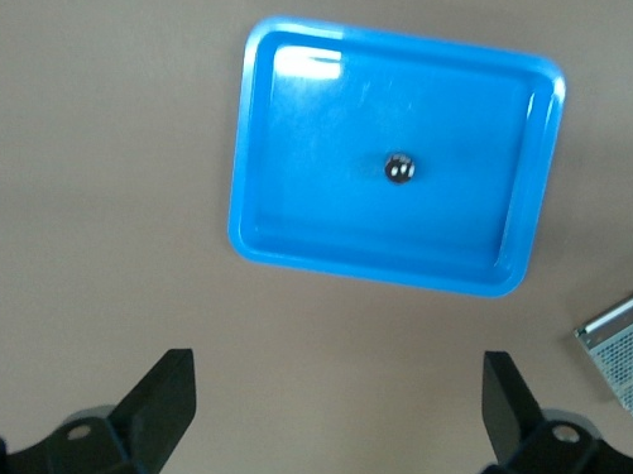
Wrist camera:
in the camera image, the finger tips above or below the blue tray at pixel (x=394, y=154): below
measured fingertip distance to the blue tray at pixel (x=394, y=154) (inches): 15.6
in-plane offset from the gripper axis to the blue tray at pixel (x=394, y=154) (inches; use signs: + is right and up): [1.5, 2.8]
